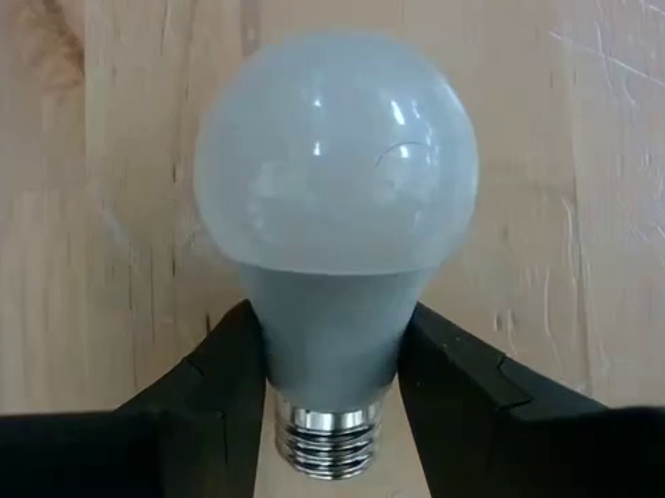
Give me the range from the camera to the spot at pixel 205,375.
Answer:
2.7in
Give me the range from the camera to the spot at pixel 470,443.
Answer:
2.8in
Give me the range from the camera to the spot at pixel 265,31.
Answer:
5.0in
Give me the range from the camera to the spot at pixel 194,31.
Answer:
4.9in
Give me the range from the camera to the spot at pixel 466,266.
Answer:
5.0in
